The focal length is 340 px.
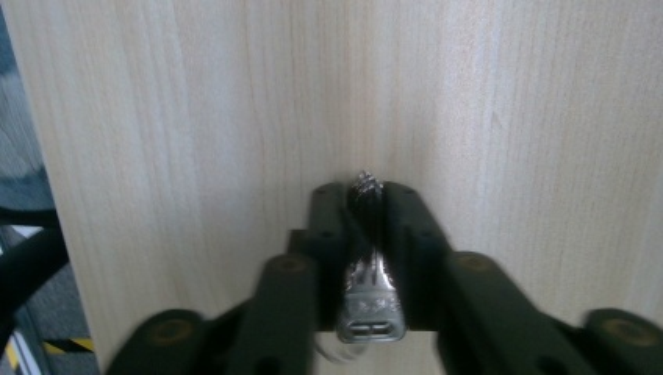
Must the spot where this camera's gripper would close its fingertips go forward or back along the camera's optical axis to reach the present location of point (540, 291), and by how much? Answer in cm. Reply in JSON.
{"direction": "forward", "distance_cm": 3.0}

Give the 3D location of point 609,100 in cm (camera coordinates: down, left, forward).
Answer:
(-3.0, -9.6, 11.6)

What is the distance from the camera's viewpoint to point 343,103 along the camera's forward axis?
120 mm

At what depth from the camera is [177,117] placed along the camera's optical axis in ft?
0.40

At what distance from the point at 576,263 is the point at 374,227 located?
0.322 ft

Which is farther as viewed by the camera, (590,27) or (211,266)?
(211,266)

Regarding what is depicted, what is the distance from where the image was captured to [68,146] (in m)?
0.13

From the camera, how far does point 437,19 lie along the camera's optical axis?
11.0 centimetres

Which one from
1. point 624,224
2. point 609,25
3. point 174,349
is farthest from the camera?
point 624,224

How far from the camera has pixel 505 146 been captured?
123mm

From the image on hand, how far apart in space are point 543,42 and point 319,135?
0.08 meters

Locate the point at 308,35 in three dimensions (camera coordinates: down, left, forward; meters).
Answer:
(-0.051, 0.007, 0.113)

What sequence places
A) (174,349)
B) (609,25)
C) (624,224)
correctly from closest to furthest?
(174,349) < (609,25) < (624,224)

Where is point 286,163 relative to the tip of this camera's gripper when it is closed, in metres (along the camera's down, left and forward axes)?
(-0.018, 0.025, 0.015)

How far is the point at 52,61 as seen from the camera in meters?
0.12

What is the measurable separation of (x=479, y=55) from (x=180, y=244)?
13.4 centimetres

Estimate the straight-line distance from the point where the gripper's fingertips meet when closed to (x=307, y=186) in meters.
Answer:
0.03

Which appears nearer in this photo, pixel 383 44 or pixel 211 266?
pixel 383 44

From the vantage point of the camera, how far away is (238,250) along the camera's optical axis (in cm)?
14.1

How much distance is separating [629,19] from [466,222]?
3.29 inches

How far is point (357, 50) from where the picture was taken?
11.4 centimetres

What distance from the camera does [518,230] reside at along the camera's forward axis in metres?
0.13

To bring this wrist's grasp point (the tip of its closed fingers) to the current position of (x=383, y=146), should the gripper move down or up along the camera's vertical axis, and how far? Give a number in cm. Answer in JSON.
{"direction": "up", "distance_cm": 2.4}

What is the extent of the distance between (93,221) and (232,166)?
0.07m

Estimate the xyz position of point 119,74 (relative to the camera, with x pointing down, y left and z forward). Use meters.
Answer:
(-0.040, 0.074, 0.119)

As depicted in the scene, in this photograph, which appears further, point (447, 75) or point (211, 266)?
point (211, 266)

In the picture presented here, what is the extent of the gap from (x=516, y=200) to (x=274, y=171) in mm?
93
